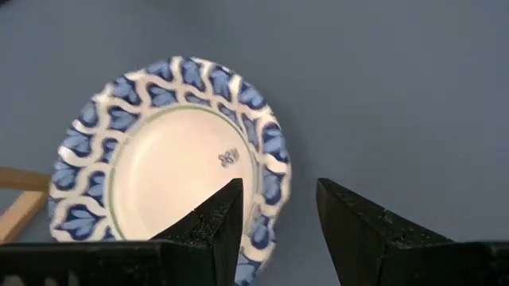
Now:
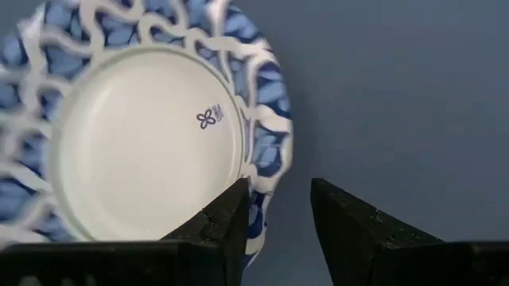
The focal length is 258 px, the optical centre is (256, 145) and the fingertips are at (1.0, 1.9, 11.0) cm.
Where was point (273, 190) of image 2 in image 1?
[276, 214]
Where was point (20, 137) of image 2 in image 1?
[89, 175]
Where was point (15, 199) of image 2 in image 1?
[84, 222]
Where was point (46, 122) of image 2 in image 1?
[106, 163]
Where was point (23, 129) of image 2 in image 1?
[91, 169]
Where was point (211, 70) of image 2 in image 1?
[230, 122]
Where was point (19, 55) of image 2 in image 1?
[93, 117]
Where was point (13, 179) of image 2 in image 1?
[85, 208]
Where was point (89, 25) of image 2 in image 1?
[141, 93]
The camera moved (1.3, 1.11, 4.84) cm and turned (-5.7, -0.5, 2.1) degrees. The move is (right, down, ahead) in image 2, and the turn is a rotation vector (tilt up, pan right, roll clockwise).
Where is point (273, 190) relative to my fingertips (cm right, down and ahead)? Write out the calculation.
Same point in image 1: (276, 214)
Lens distortion: small
With the camera's turn undone = (276, 214) rotated by (5.7, 0.5, -2.1) degrees = (280, 186)
Disparity in x = 280 - 273 = 7 px, too small to triangulate
Estimated depth ~ 10.4 cm
Right of the camera = (x - centre x) * depth / focal length = (273 - 256) * 10.4 / 258 = 0.7 cm
Down from the camera = (y - centre y) * depth / focal length = (190 - 145) * 10.4 / 258 = 1.8 cm
Offset = (right, down, depth) - fingertips = (0.7, 1.8, 10.4) - (1.0, 1.9, 11.0) = (-0.3, -0.1, -0.6) cm
Is that point where the fingertips would close? yes
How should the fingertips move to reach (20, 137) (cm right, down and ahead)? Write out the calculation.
Same point in image 1: (89, 175)
Lens distortion: small
With the camera's turn undone = (89, 175) rotated by (5.7, 0.5, -2.1) degrees = (94, 155)
Disparity in x = 94 - 20 = 74 px
Pixels from centre = 94 - 256 = -162 px
Depth = (focal length * move right - pixels from centre * move ahead) / disparity = (258 * 1.3 - (-162) * 4.84) / 74 = (335.4 - (-784.08)) / 74 = 1119.48 / 74 = 15.1 cm
Right of the camera ~ -14.0 cm
Down from the camera ~ -0.5 cm
Offset = (right, down, depth) - fingertips = (-14.0, -0.5, 15.1) - (1.0, 1.9, 11.0) = (-15.0, -2.4, 4.1) cm
Is that point where the fingertips would close? no
